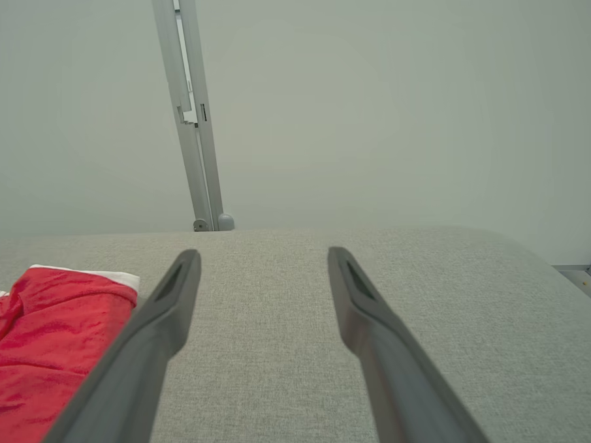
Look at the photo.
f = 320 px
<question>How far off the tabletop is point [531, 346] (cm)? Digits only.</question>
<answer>0.0</answer>
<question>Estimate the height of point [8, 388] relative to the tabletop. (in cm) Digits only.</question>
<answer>3.9</answer>
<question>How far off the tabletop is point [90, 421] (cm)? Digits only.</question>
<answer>17.3</answer>
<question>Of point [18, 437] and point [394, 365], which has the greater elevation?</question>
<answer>point [394, 365]</answer>
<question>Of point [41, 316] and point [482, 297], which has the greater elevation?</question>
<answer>point [41, 316]</answer>
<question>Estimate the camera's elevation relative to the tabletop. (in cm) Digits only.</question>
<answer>22.8</answer>
